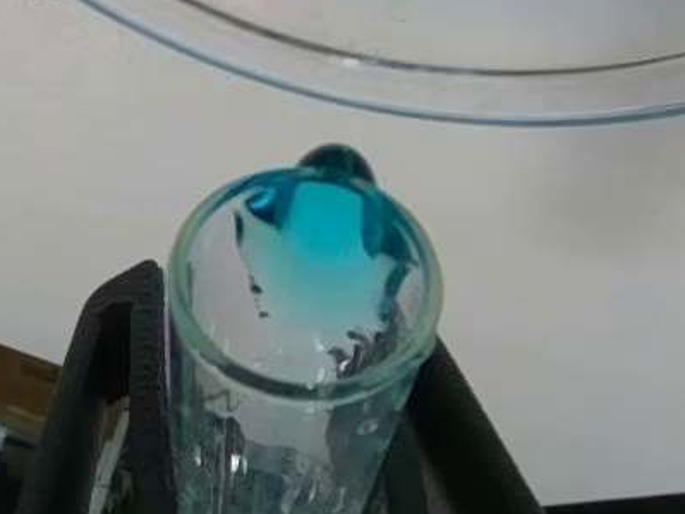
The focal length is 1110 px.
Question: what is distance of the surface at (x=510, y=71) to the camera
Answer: 11.2 centimetres

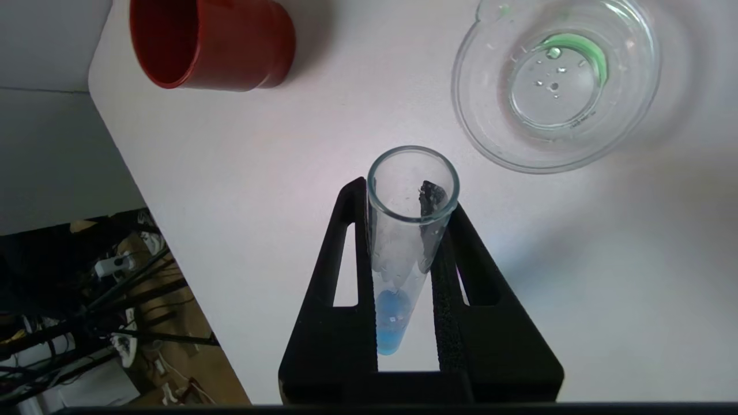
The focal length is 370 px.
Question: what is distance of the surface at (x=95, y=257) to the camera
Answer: 164.5 centimetres

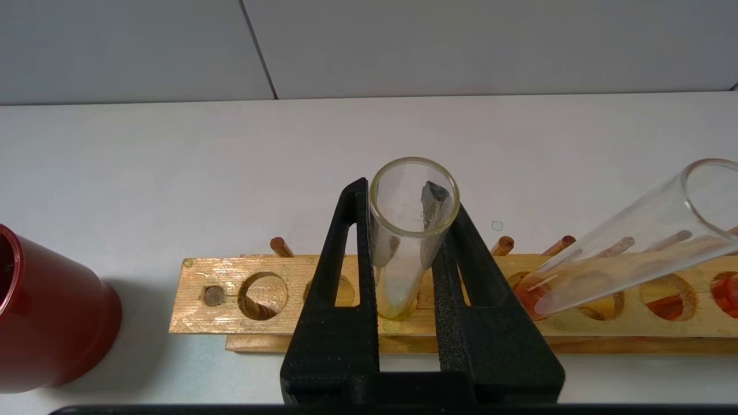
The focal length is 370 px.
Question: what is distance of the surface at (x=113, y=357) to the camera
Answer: 24.8 centimetres

